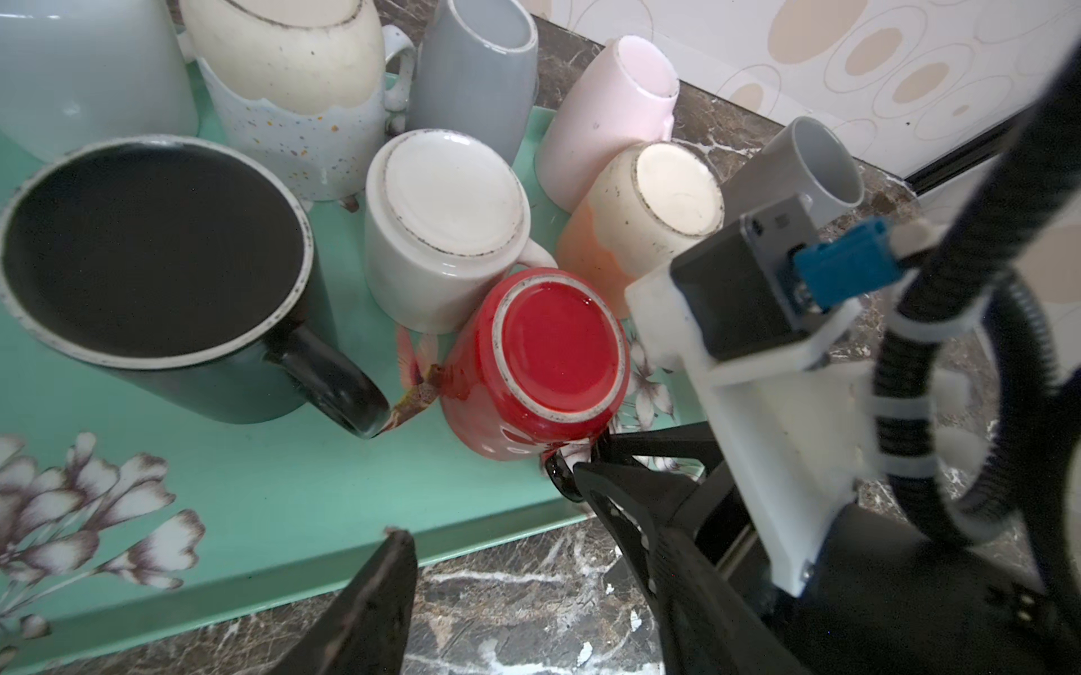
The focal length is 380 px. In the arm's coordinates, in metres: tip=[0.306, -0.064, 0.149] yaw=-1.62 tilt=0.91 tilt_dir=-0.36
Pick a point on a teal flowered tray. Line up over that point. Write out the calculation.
Teal flowered tray: pixel (263, 467)
Going straight down, the gripper lands at: (442, 528)
Error right in the image ≈ -0.092 m
Error up in the image ≈ 0.029 m
Image right, in the arm's axes = (cos(yaw), sin(yaw)) = (cos(-1.62), sin(-1.62)) = (-0.049, -0.999)
Image up, in the arm's axes = (-sin(yaw), cos(yaw)) = (0.999, -0.049)
Move = error right × image right + error up × image up = -0.092 × (-0.049, -0.999) + 0.029 × (0.999, -0.049) = (0.033, 0.090) m
New position = tip + move = (0.306, -0.064) + (0.033, 0.090) = (0.339, 0.026) m
Distance to move = √(0.033² + 0.090²) = 0.096 m
Already lined up (within 0.02 m)? 0.096 ≥ 0.02, so no
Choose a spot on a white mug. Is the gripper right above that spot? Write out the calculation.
White mug: pixel (451, 198)
Going straight down, the gripper lands at: (442, 528)
Error right in the image ≈ -0.022 m, ignoring height (the point only appears right of the landing spot because of the viewpoint)
Error up in the image ≈ 0.140 m
Image right, in the arm's axes = (cos(yaw), sin(yaw)) = (cos(-1.62), sin(-1.62)) = (-0.049, -0.999)
Image up, in the arm's axes = (-sin(yaw), cos(yaw)) = (0.999, -0.049)
Move = error right × image right + error up × image up = -0.022 × (-0.049, -0.999) + 0.140 × (0.999, -0.049) = (0.141, 0.015) m
New position = tip + move = (0.306, -0.064) + (0.141, 0.015) = (0.447, -0.049) m
Distance to move = √(0.141² + 0.015²) = 0.142 m
Lined up (within 0.02 m)? 0.142 ≥ 0.02, so no
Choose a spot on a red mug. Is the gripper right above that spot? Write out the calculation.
Red mug: pixel (556, 345)
Going straight down, the gripper lands at: (442, 528)
Error right in the image ≈ 0.032 m
Error up in the image ≈ 0.076 m
Image right, in the arm's axes = (cos(yaw), sin(yaw)) = (cos(-1.62), sin(-1.62)) = (-0.049, -0.999)
Image up, in the arm's axes = (-sin(yaw), cos(yaw)) = (0.999, -0.049)
Move = error right × image right + error up × image up = 0.032 × (-0.049, -0.999) + 0.076 × (0.999, -0.049) = (0.074, -0.036) m
New position = tip + move = (0.306, -0.064) + (0.074, -0.036) = (0.380, -0.100) m
Distance to move = √(0.074² + (-0.036)²) = 0.082 m
Lined up (within 0.02 m)? 0.082 ≥ 0.02, so no
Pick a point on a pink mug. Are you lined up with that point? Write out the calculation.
Pink mug: pixel (614, 99)
Going straight down, the gripper lands at: (442, 528)
Error right in the image ≈ 0.075 m
Error up in the image ≈ 0.240 m
Image right, in the arm's axes = (cos(yaw), sin(yaw)) = (cos(-1.62), sin(-1.62)) = (-0.049, -0.999)
Image up, in the arm's axes = (-sin(yaw), cos(yaw)) = (0.999, -0.049)
Move = error right × image right + error up × image up = 0.075 × (-0.049, -0.999) + 0.240 × (0.999, -0.049) = (0.236, -0.087) m
New position = tip + move = (0.306, -0.064) + (0.236, -0.087) = (0.542, -0.151) m
Distance to move = √(0.236² + (-0.087)²) = 0.252 m
Lined up (within 0.02 m)? 0.252 ≥ 0.02, so no
